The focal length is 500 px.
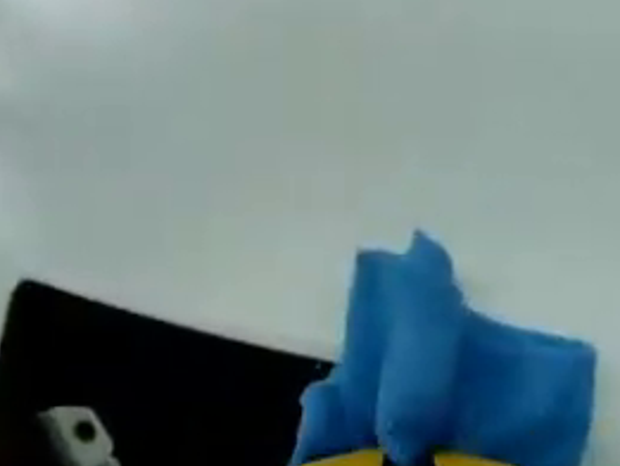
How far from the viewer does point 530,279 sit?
0.433 feet

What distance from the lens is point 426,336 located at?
11.2 cm

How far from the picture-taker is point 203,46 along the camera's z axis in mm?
227

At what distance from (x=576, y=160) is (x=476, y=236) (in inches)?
1.58

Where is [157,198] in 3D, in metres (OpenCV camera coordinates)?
(-0.064, -0.014, 0.202)

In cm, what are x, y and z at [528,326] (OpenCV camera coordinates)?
(6.0, 2.7, 12.8)

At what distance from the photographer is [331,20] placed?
198 millimetres

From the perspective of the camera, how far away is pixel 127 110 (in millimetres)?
234

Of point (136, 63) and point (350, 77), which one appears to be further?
point (136, 63)

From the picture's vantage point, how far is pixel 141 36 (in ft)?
0.839

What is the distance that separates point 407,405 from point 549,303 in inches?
2.12

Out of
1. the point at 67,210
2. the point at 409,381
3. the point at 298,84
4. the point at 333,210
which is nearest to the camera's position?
the point at 409,381

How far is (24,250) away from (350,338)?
198 mm

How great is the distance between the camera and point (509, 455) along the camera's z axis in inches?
3.87

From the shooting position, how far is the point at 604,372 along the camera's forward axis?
0.115 metres

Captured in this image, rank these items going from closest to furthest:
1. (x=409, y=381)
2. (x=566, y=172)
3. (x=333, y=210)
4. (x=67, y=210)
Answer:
1. (x=409, y=381)
2. (x=566, y=172)
3. (x=333, y=210)
4. (x=67, y=210)

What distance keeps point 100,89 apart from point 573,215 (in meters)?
0.241

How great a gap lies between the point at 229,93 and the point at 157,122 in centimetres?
3.9

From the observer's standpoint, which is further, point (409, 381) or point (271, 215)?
point (271, 215)

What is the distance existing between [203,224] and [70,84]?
0.162 metres

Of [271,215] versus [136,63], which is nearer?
[271,215]

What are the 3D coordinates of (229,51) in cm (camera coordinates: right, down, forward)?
(-3.9, -8.3, 21.7)

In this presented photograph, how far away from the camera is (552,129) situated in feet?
0.470
